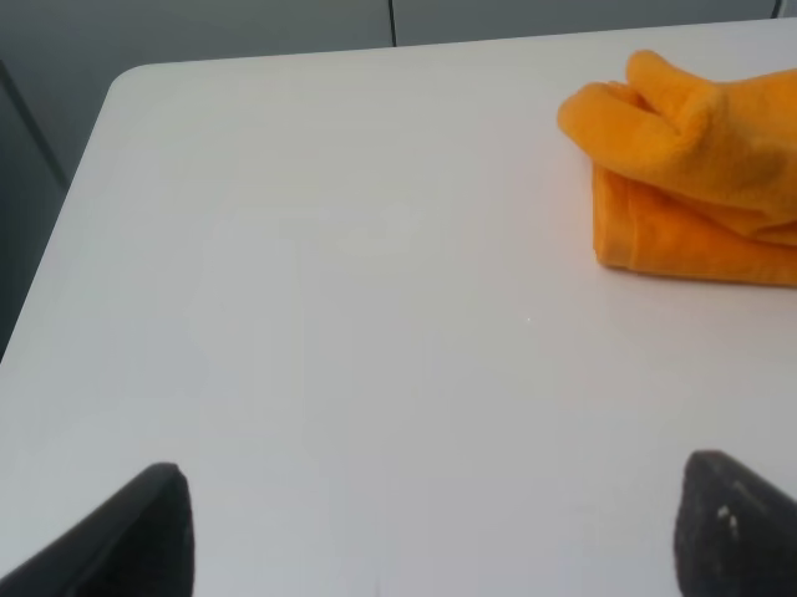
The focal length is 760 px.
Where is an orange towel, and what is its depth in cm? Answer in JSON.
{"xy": [693, 154], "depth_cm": 41.7}
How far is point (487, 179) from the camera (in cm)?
54.1
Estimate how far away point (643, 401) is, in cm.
41.6
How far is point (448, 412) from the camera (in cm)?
41.9
